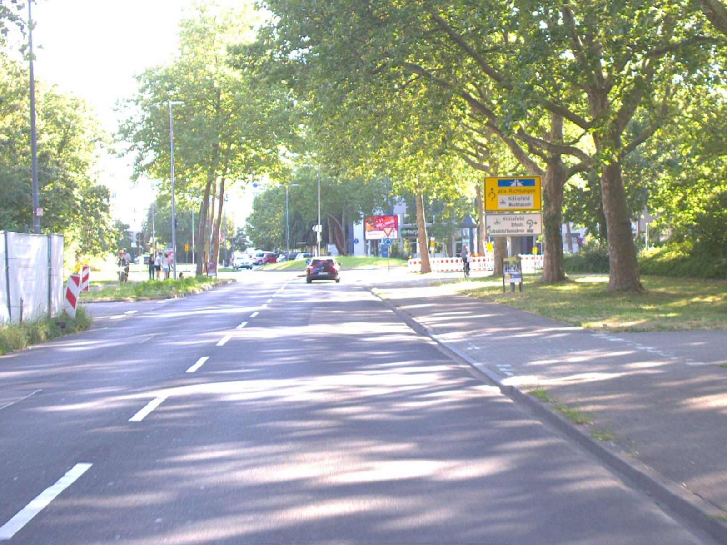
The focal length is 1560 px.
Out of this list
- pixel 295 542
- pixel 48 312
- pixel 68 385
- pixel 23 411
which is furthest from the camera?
pixel 48 312

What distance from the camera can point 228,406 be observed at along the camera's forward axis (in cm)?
1727

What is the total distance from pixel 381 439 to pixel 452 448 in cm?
95

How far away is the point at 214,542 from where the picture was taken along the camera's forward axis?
9.07 m

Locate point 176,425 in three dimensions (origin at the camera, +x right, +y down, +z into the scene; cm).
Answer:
(-185, 151, 1547)

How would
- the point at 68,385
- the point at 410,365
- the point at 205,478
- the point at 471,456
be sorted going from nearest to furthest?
the point at 205,478, the point at 471,456, the point at 68,385, the point at 410,365

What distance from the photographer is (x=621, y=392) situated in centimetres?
1787

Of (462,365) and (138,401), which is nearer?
(138,401)

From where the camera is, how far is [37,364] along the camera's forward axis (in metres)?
25.3

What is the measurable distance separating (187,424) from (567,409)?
3.83 meters

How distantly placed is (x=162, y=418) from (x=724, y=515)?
778 centimetres

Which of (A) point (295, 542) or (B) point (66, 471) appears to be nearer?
(A) point (295, 542)

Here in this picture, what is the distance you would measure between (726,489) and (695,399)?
6358mm

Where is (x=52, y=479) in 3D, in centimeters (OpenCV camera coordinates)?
(-238, 158, 1194)

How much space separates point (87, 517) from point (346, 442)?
4299 millimetres

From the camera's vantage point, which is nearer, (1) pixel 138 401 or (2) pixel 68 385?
(1) pixel 138 401

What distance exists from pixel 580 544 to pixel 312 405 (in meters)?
8.56

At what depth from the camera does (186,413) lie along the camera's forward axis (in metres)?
16.6

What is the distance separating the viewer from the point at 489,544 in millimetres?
9083

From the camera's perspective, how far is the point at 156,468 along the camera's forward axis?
12342 millimetres

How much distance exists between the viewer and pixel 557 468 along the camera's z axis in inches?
483

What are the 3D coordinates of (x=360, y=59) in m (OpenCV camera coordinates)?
(-0.10, -6.09, 44.78)

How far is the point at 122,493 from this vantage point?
10916 millimetres
